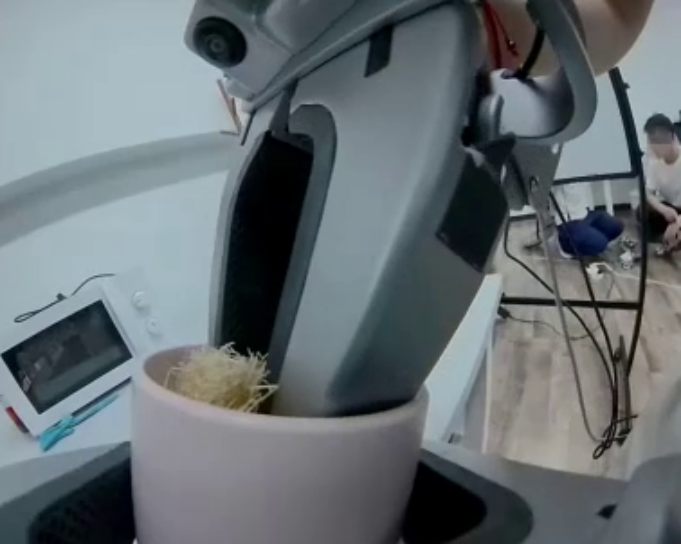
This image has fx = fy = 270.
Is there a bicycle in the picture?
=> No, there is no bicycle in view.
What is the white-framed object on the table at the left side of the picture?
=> A device with a dark screen
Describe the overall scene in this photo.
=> A grey robotic gripper reaches down into a pale pinkish cup that holds a clump of thin, straw-coloured strands. A white-framed screen sits on a white table to the left. On the right, there are cables, a black metal stand and people down on a wood-look floor.
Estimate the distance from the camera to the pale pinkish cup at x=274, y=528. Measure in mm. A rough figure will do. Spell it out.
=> Twenty-nine millimetres.
